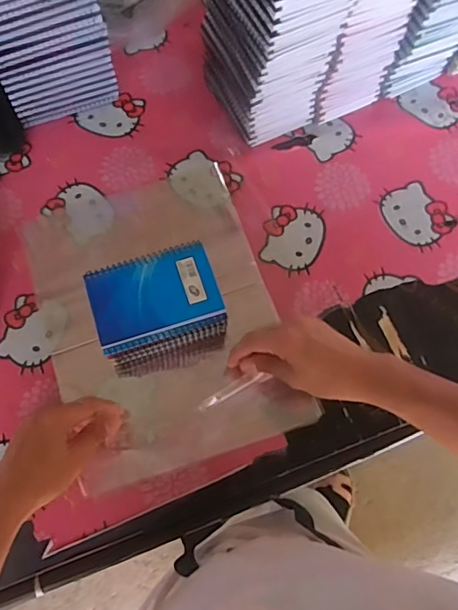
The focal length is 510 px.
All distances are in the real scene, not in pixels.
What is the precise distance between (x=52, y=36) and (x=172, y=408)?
16.77 inches

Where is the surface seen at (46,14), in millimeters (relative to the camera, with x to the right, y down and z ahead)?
(-191, -303, 511)

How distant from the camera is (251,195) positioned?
62.7 centimetres

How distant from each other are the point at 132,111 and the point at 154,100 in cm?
3.4

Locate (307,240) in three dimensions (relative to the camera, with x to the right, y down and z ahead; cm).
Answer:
(9.2, -7.7, 61.5)

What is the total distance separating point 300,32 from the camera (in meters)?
0.489

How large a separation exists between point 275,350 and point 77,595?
1127 mm

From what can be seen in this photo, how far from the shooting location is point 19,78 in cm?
56.9

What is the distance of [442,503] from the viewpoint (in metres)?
1.391

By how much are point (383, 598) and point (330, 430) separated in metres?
0.287

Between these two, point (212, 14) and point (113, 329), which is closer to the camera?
point (113, 329)

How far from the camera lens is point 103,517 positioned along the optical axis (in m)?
0.501

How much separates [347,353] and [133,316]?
0.685 ft

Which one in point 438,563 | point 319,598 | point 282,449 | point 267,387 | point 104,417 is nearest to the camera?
point 319,598

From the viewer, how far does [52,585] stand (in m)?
0.525

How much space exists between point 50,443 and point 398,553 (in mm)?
1239

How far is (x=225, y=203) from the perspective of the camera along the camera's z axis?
2.047 feet

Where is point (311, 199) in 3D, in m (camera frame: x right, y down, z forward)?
(0.099, -0.129, 0.630)

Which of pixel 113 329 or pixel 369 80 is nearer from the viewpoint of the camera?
pixel 113 329

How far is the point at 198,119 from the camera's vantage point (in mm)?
660

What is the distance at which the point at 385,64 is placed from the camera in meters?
0.623

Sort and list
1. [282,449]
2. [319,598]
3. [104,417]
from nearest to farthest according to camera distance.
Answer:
1. [319,598]
2. [104,417]
3. [282,449]

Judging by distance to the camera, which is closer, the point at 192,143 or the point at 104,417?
the point at 104,417
